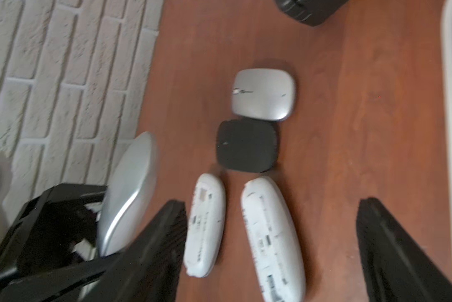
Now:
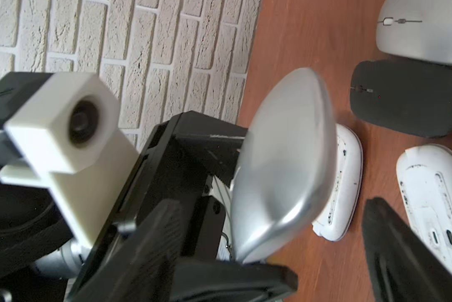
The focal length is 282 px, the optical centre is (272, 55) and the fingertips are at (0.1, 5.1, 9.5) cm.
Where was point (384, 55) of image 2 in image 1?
[234, 115]
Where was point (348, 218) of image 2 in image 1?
[215, 253]
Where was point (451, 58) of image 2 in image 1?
[268, 115]
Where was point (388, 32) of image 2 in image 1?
[236, 98]
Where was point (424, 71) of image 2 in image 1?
[255, 126]
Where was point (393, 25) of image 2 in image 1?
[239, 94]
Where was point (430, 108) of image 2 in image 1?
[259, 151]
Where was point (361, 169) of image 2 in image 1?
[224, 208]
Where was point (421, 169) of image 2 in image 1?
[253, 196]
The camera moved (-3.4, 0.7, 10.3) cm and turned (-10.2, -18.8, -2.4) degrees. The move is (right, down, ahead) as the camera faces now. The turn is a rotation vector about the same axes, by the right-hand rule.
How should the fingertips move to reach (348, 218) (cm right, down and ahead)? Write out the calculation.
Same point in image 1: (215, 253)
Lens distortion: small
With the camera's turn undone = (215, 253) rotated by (10.2, 18.8, 2.4) degrees = (303, 183)
Parallax in x = 303 - 348 = -45 px
Pixels from centre = 303 - 272 = 31 px
Depth = (focal length * move right - pixels from centre * move ahead) / parallax = (282 * (-3.4) - 31 * 10.3) / (-45) = (-958.8 - 319.3) / (-45) = -1278.1 / (-45) = 28.4 cm
Right of the camera ~ 7.7 cm
Down from the camera ~ 15.4 cm
Offset = (right, down, depth) - fingertips = (7.7, 15.4, 28.4) - (0.1, 5.1, 9.5) = (7.6, 10.3, 18.9) cm
Is that point where the fingertips would close? no
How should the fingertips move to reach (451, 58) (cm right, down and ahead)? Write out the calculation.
Same point in image 1: (268, 115)
Lens distortion: small
With the camera's turn undone = (268, 115) rotated by (10.2, 18.8, 2.4) degrees = (361, 67)
Parallax in x = 361 - 451 = -90 px
Pixels from centre = 361 - 272 = 89 px
Depth = (focal length * move right - pixels from centre * move ahead) / parallax = (282 * (-3.4) - 89 * 10.3) / (-90) = (-958.8 - 916.7) / (-90) = -1875.5 / (-90) = 20.8 cm
Right of the camera = (x - centre x) * depth / focal length = (451 - 272) * 20.8 / 282 = 13.2 cm
Down from the camera = (y - centre y) * depth / focal length = (58 - 55) * 20.8 / 282 = 0.2 cm
Offset = (right, down, depth) - fingertips = (13.2, 0.2, 20.8) - (0.1, 5.1, 9.5) = (13.1, -4.9, 11.3) cm
Is that point where the fingertips would close? no
